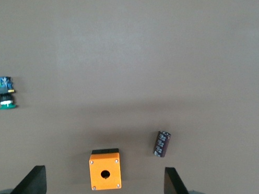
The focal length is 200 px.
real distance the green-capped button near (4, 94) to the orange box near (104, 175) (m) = 0.314
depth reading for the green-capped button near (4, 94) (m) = 0.471
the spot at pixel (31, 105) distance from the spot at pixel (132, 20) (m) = 0.331
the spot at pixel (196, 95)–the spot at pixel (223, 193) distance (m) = 0.294
